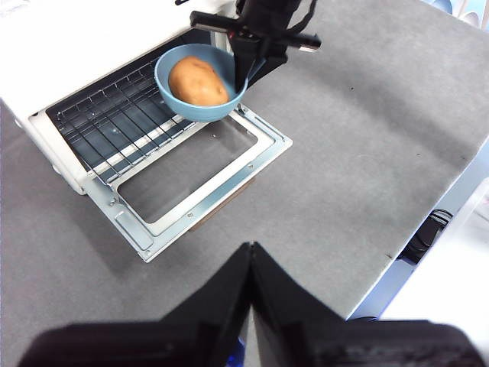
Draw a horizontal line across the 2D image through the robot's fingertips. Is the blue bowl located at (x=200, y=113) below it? no
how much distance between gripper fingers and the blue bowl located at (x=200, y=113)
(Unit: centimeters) 38.3
